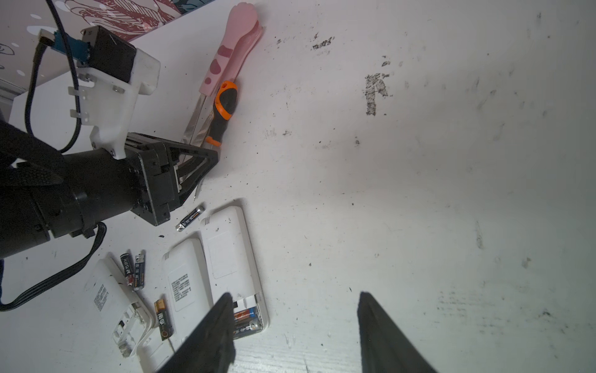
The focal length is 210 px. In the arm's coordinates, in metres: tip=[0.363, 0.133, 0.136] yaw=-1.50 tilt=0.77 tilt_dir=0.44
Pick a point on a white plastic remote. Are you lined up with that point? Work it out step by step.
White plastic remote: pixel (229, 255)
Where the gripper would land if lowered vertically: (336, 266)
Gap right in the picture ≈ -0.113 m
Gap up in the picture ≈ 0.010 m
Picture right, in the arm's axes = (cos(yaw), sin(yaw)) = (cos(-1.50), sin(-1.50)) = (0.071, -0.997)
Picture up, in the arm's axes = (-sin(yaw), cos(yaw)) = (0.997, 0.071)
Move = gap right · picture right + gap up · picture up = -0.113 · (0.071, -0.997) + 0.010 · (0.997, 0.071) = (0.002, 0.113) m
Goal = tip + move = (0.363, 0.133) + (0.002, 0.113) = (0.365, 0.246) m
Length of the move = √(0.002² + 0.113²) = 0.113 m
Lined up (within 0.02 m)? 0.113 ≥ 0.02, so no
